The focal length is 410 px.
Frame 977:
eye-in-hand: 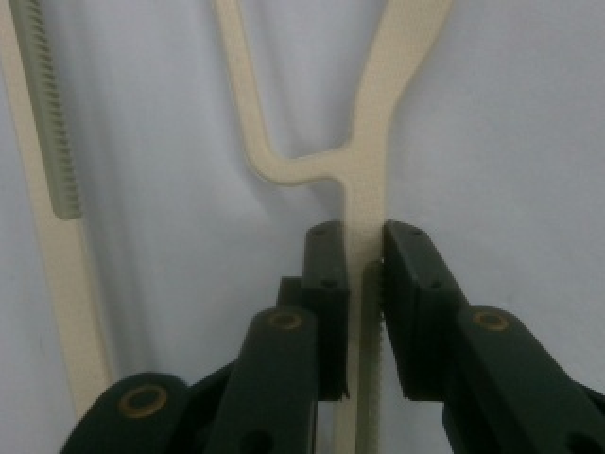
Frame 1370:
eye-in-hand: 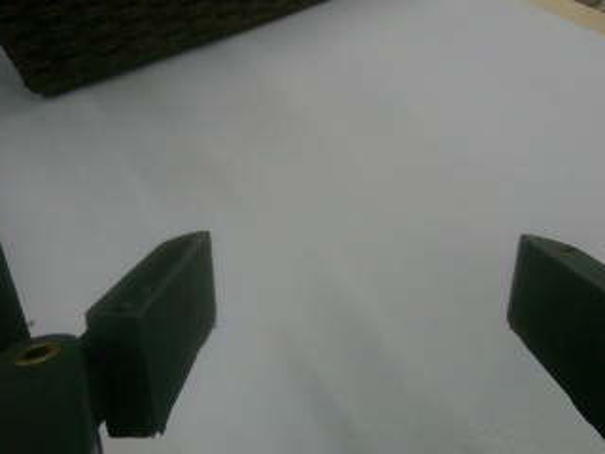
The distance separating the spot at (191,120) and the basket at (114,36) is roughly 93 millimetres.
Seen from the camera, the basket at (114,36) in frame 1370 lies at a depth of 317 millimetres.
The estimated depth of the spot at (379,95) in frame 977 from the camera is 89 millimetres.
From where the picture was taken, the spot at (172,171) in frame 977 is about 122 millimetres away.
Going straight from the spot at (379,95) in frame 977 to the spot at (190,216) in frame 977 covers 65 millimetres.
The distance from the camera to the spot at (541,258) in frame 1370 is 85 millimetres.
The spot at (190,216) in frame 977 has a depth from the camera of 122 millimetres.
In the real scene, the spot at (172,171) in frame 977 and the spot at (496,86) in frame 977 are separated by 98 millimetres, point to point.
